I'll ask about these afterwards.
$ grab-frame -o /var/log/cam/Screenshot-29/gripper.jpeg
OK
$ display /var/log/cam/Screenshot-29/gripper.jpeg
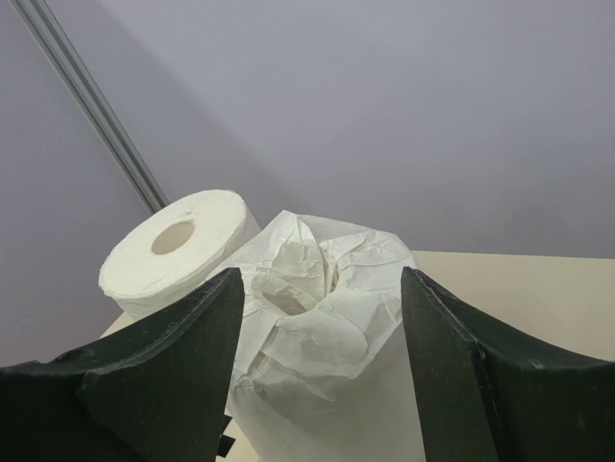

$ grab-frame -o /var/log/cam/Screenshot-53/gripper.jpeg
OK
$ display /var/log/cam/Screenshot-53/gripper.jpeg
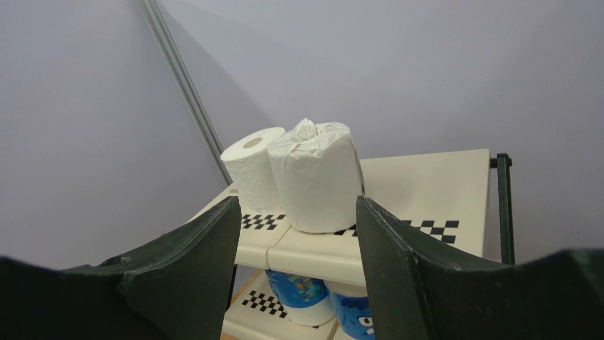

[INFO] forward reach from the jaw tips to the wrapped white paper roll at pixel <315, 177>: 12.5 centimeters
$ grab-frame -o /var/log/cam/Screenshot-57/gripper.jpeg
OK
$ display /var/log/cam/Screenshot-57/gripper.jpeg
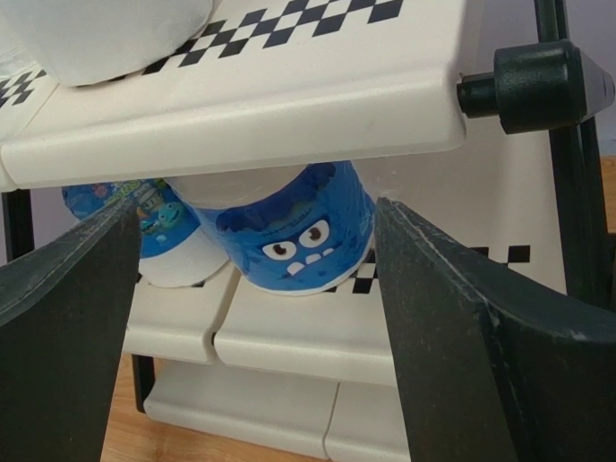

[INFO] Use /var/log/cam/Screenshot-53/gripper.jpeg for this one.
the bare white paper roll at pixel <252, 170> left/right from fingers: Left 6.7 centimeters
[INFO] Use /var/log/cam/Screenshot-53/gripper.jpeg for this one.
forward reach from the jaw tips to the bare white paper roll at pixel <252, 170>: 19.9 centimeters
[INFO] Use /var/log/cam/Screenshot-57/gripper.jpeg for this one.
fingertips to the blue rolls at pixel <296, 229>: 20.8 centimeters
